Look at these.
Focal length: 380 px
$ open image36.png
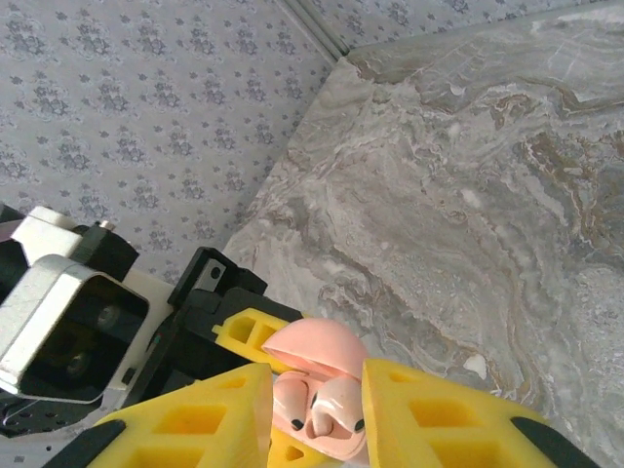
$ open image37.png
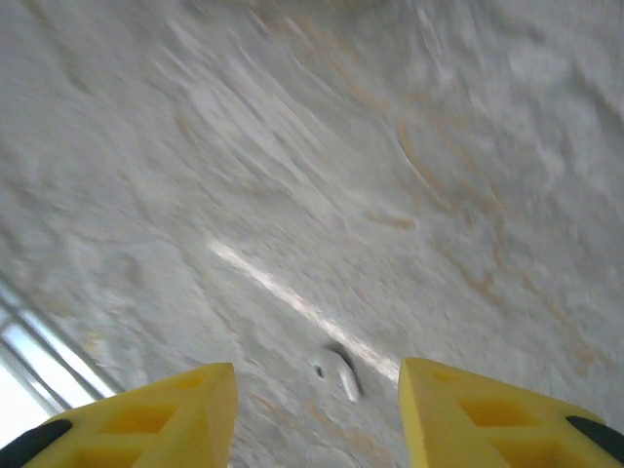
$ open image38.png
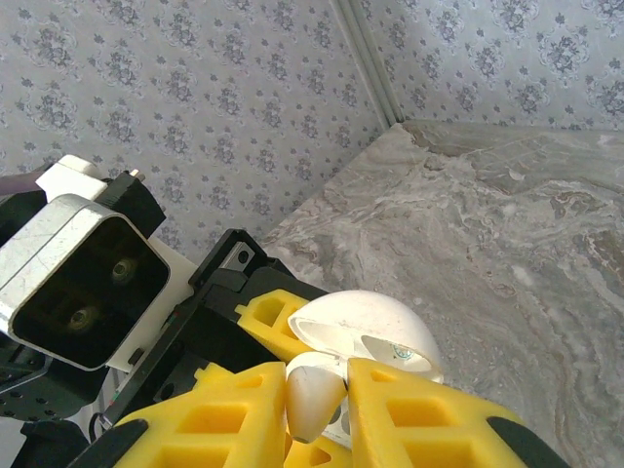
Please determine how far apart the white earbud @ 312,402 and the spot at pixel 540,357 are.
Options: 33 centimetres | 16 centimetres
33 centimetres
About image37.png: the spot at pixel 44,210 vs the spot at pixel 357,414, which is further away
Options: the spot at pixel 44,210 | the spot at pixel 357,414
the spot at pixel 44,210
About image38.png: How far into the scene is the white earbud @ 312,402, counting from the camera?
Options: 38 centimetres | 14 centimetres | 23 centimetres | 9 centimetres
9 centimetres
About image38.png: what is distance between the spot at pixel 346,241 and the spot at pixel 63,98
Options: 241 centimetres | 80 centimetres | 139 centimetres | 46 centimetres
46 centimetres
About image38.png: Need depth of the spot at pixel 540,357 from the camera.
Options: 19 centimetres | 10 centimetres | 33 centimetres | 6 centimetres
33 centimetres
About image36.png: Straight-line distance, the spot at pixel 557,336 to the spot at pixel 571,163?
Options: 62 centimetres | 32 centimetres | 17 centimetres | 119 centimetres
17 centimetres
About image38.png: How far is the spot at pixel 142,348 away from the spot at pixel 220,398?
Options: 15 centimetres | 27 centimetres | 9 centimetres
9 centimetres
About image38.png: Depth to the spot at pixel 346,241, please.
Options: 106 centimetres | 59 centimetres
59 centimetres
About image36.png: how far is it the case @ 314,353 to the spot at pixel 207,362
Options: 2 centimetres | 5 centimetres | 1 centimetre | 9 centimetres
9 centimetres
